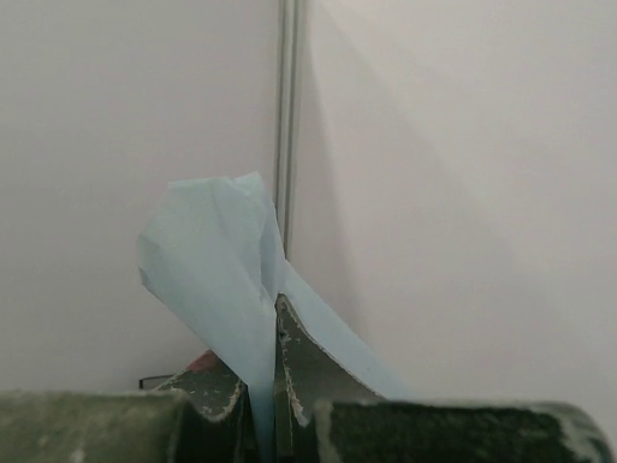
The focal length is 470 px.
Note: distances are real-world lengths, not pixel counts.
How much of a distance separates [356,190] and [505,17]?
0.324 m

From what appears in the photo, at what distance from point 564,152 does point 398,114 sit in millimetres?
236

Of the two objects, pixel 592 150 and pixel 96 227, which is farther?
pixel 96 227

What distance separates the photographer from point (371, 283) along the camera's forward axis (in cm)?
79.0

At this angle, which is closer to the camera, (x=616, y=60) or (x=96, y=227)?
(x=616, y=60)

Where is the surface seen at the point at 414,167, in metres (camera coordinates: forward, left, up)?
(0.689, -0.151, 0.091)

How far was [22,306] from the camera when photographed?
0.650 metres

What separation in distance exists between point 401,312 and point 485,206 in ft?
0.730

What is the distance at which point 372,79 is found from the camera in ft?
2.369

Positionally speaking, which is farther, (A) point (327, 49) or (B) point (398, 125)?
(A) point (327, 49)

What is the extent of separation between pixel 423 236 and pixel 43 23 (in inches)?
23.02

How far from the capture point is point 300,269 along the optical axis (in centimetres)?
93.1

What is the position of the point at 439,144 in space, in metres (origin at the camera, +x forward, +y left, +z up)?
(0.651, -0.177, 0.117)

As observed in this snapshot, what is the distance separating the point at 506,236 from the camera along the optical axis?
598 millimetres

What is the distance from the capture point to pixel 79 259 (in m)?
0.688

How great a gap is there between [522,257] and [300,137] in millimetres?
446

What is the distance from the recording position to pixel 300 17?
0.813 m

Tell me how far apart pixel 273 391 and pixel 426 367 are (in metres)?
0.697

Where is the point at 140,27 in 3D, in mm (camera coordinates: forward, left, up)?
(661, 241, 292)

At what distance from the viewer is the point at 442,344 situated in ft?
2.292

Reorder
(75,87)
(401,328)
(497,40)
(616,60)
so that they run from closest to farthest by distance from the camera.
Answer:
(616,60)
(497,40)
(75,87)
(401,328)

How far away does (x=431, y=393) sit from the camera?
2.377 feet

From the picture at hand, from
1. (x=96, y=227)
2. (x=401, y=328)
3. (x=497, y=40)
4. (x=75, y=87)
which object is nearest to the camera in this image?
(x=497, y=40)
